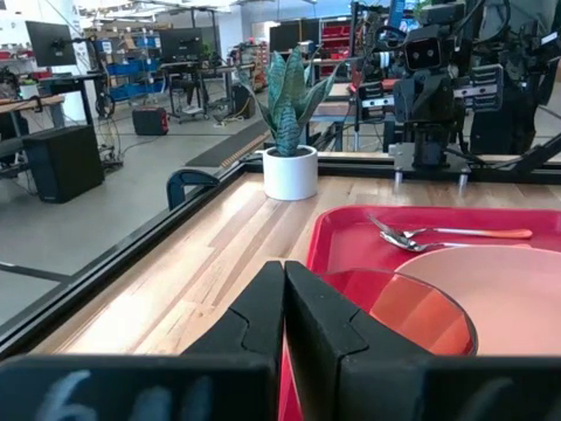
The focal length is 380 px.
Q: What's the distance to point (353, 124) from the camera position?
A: roughly 179.6 centimetres
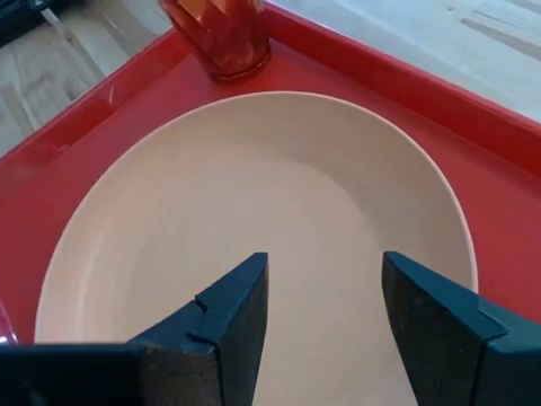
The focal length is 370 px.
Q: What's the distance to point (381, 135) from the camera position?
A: roughly 22.8 centimetres
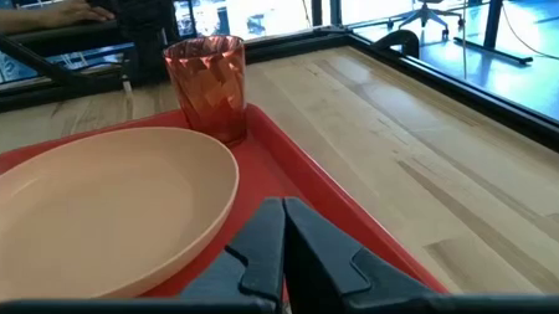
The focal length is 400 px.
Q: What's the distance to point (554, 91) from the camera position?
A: roughly 266.7 centimetres
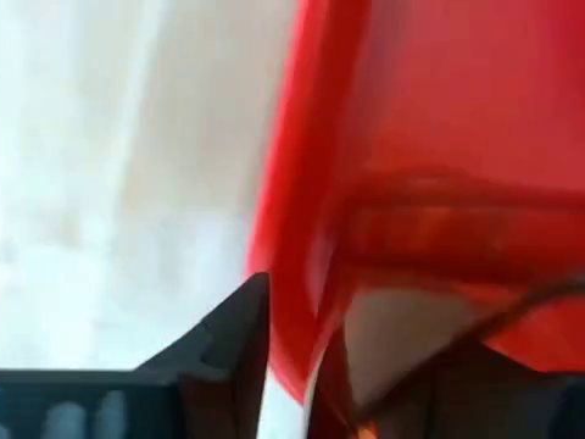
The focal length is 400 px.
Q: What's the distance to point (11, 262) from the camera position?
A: roughly 15.8 centimetres
